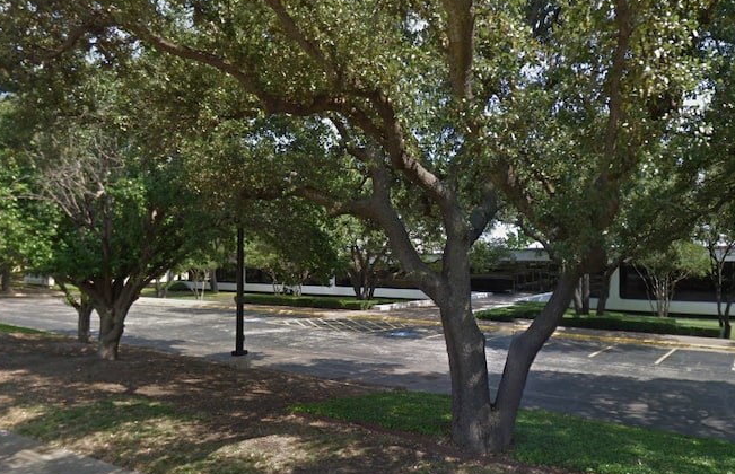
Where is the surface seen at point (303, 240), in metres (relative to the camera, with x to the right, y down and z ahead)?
(-1.11, 0.06, 10.15)

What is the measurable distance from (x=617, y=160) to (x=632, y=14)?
1393 millimetres

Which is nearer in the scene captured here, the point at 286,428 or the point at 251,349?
the point at 286,428

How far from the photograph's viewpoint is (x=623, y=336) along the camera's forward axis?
2147 cm

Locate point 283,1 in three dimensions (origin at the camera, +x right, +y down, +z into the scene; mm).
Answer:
(-979, -2764, 6762)

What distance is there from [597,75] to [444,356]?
465 inches

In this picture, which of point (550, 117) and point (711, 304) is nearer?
point (550, 117)

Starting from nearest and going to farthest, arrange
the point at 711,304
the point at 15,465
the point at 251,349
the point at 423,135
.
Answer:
the point at 15,465 < the point at 423,135 < the point at 251,349 < the point at 711,304

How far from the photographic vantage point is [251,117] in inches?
367

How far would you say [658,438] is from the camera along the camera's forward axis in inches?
314

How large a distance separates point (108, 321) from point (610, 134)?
11.2 meters

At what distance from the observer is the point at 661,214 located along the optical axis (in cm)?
667

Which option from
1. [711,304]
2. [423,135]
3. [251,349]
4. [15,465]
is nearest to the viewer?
[15,465]

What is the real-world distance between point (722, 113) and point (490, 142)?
2647mm

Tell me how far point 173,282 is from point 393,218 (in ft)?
145

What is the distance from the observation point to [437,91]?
842 cm

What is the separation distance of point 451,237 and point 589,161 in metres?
1.83

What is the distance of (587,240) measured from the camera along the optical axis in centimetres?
588

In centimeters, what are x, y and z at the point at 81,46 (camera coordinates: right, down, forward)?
(-390, -261, 797)

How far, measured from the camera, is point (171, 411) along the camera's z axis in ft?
28.2

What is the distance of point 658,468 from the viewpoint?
20.4ft

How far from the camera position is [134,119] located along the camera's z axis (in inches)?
362

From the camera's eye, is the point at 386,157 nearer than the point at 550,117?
No
